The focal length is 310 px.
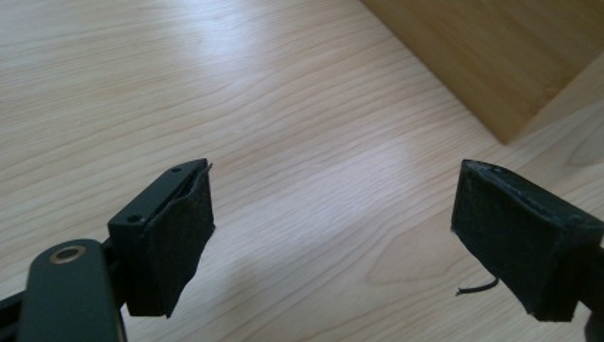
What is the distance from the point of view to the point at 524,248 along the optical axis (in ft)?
0.23

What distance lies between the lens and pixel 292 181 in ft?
0.50

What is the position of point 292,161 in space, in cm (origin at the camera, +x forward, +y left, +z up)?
(15.7, 0.5, 0.5)

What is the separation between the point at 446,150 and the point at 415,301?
8.1 cm

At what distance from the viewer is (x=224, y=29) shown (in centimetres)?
20.8

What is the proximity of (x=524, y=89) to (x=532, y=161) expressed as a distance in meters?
0.04

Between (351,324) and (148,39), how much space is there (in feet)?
0.67

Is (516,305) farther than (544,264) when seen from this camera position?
Yes

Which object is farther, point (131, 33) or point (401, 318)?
point (131, 33)

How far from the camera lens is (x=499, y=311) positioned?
0.13 meters

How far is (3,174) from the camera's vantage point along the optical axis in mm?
147

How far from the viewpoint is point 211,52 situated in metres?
0.20

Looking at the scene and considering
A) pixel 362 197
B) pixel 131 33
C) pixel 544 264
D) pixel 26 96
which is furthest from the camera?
pixel 131 33

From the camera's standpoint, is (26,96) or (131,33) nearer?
(26,96)

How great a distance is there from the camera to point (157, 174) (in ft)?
0.49

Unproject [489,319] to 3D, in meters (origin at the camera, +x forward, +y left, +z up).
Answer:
(0.124, -0.076, -0.060)

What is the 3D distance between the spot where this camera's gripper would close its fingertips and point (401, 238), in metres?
0.05

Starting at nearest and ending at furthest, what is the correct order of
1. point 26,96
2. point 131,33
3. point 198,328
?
point 198,328
point 26,96
point 131,33

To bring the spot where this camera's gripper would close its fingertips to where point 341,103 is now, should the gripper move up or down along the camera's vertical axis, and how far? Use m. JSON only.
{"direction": "up", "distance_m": 0.047}

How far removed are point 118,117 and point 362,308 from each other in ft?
0.51

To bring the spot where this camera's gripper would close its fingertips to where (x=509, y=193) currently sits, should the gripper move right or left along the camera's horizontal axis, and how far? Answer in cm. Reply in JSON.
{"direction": "right", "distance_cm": 4.0}

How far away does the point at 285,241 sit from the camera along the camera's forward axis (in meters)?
0.14

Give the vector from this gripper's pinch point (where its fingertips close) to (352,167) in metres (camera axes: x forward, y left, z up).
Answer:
(0.044, -0.016, 0.009)

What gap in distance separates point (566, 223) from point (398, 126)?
11.7cm

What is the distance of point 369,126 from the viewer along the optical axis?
0.560 feet

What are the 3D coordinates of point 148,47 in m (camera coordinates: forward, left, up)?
(0.195, 0.097, 0.079)
